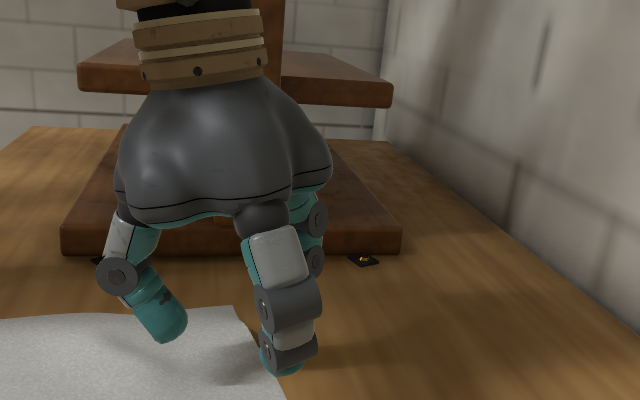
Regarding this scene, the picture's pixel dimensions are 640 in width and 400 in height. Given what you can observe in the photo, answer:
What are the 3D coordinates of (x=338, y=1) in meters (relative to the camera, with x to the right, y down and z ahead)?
(0.034, -0.363, 1.012)

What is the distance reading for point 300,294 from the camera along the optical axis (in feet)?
0.765

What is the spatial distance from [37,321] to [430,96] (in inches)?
24.91

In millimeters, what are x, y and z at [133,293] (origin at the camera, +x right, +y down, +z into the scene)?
(-98, 49, 291)

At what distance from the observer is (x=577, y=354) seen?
1.288ft

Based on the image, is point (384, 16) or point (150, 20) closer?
point (150, 20)

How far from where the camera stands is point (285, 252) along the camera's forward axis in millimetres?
234

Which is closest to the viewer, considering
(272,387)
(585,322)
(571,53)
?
(272,387)

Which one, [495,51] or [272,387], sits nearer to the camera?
[272,387]

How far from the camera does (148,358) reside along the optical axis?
0.331 meters

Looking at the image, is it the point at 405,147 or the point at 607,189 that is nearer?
the point at 607,189

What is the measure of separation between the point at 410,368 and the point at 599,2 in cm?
36.0

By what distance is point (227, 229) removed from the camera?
48.0 cm

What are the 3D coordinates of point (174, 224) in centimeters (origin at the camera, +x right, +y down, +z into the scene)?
(-6.4, 1.1, 24.2)

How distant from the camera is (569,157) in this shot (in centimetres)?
52.0

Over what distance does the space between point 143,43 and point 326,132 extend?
0.858m

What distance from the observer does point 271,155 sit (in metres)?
0.237

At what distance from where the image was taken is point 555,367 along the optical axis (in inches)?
14.76

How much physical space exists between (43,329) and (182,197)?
0.633 ft

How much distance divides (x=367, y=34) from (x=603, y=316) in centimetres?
73.3

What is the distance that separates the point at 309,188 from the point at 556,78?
37.8 centimetres

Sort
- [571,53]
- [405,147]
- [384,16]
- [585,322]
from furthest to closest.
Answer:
[384,16] → [405,147] → [571,53] → [585,322]

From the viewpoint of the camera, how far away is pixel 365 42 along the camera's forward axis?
3.436 feet
